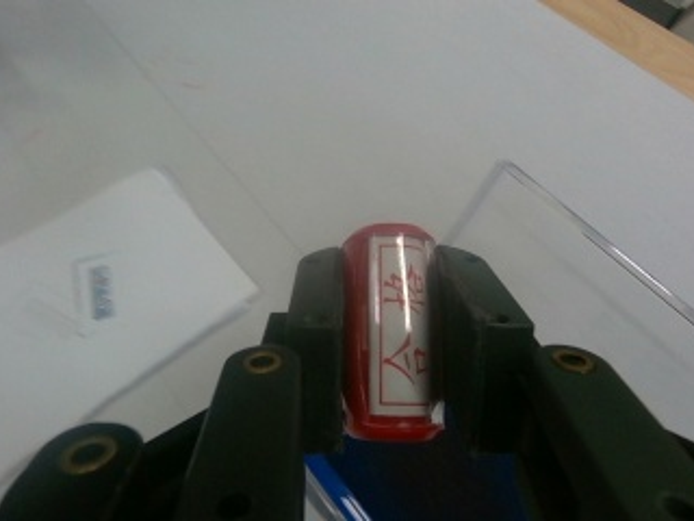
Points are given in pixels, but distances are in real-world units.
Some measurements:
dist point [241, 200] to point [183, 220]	3.4 cm
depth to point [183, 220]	25.9 cm
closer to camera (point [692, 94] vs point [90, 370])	point [90, 370]
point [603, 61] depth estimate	35.2 cm
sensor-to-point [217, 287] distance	23.9 cm
